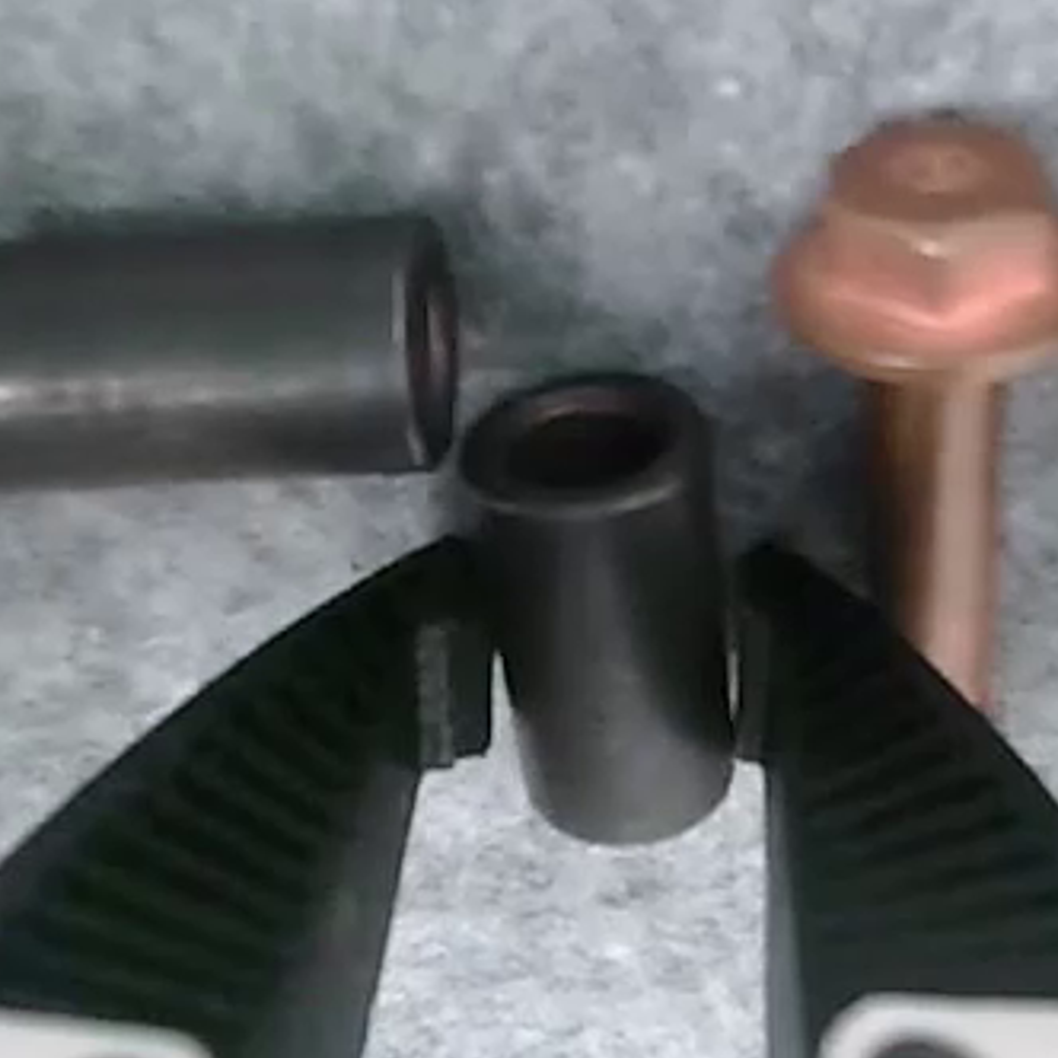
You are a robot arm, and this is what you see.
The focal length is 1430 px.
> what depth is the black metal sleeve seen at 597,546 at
It's about 94mm away.
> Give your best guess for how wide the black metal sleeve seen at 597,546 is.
About 17mm, judging by the image.
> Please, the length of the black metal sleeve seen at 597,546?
35mm.
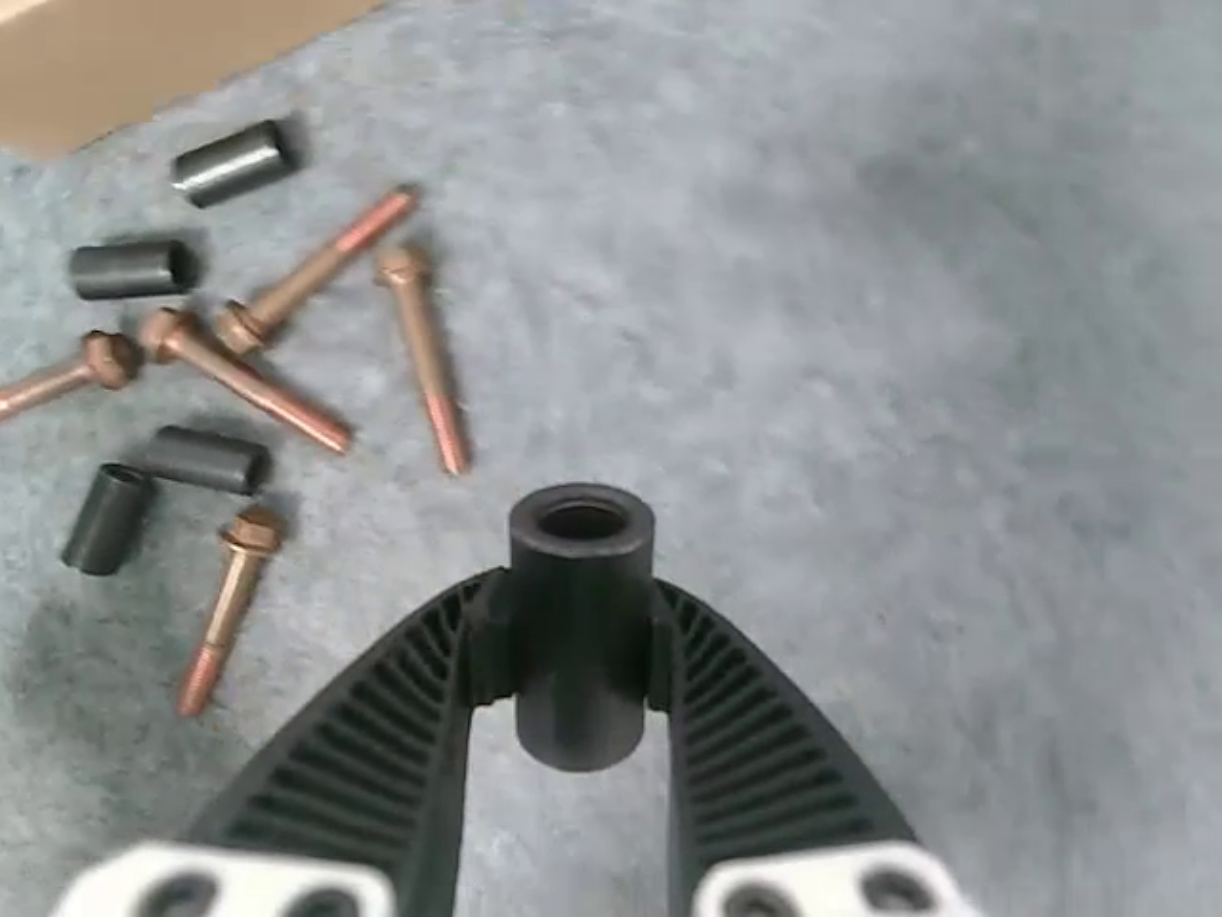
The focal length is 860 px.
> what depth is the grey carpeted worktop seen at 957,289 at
It's about 268mm away.
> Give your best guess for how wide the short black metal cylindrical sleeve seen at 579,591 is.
About 19mm, judging by the image.
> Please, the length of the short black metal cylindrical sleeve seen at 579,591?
44mm.
